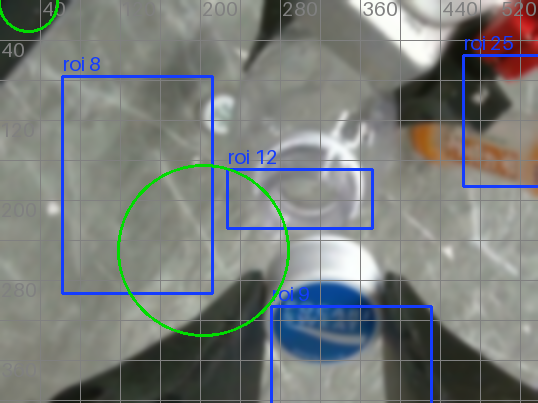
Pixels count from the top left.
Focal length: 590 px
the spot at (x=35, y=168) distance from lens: 0.422 m
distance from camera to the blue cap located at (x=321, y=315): 0.134 m
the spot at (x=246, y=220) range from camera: 0.500 m
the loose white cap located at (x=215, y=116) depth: 0.457 m
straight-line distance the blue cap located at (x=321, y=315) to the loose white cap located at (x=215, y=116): 0.339 m
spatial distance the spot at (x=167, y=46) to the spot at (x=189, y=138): 0.069 m
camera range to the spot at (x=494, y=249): 0.640 m
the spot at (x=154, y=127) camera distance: 0.447 m
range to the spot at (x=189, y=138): 0.460 m
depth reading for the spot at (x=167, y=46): 0.434 m
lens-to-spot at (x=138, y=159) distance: 0.449 m
